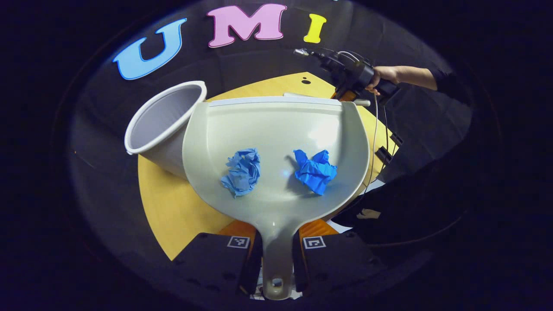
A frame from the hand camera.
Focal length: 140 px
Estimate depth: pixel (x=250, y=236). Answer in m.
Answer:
Around 0.082 metres.
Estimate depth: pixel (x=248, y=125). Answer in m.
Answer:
Around 0.142 metres.
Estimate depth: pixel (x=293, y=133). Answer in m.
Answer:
Around 0.142 metres.
